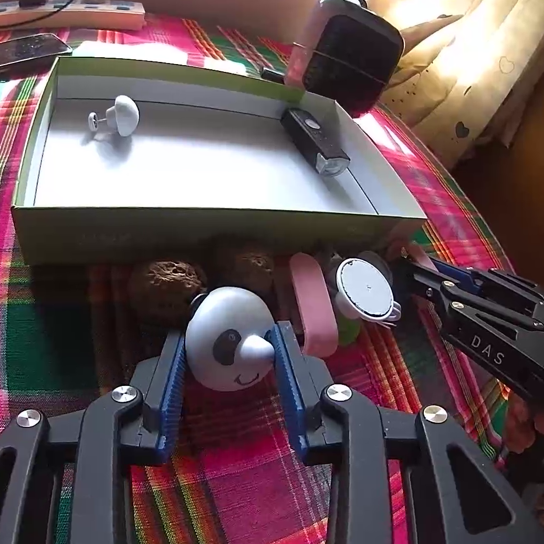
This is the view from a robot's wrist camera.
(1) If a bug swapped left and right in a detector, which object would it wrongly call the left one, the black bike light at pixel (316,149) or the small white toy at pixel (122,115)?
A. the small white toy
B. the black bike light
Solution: B. the black bike light
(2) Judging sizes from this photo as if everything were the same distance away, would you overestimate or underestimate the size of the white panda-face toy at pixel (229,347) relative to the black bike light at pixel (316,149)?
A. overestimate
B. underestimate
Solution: A. overestimate
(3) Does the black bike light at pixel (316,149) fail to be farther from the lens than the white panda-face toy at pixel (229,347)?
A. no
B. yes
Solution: A. no
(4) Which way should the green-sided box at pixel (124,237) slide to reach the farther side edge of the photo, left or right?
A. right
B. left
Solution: A. right
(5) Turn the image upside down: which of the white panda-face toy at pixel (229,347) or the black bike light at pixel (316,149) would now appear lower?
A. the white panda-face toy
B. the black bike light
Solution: B. the black bike light
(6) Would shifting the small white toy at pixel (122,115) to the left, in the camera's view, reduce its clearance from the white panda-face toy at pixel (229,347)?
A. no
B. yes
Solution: A. no
